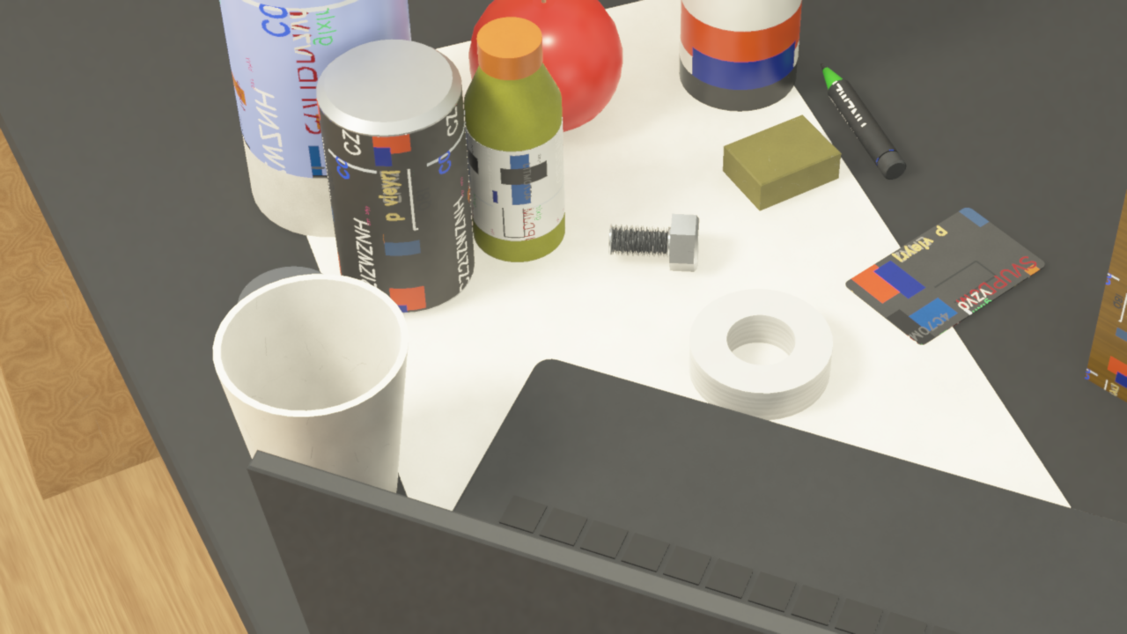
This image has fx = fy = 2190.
Prompt: What's the as-the-crow-flies distance from the card seen at (944,276) to the cup seen at (316,368) (meters)? Reply in plain English.
Response: Just about 0.31 m.

Prompt: how far away is the can seen at (398,171) from the camera in this shot
I need it in meters. Reply in plain English.
Response: Maybe 0.98 m.

Prompt: How far do you reckon the marker seen at (864,125) is from the can seen at (398,171) (meters)? Reply in plain English.
Response: approx 0.27 m

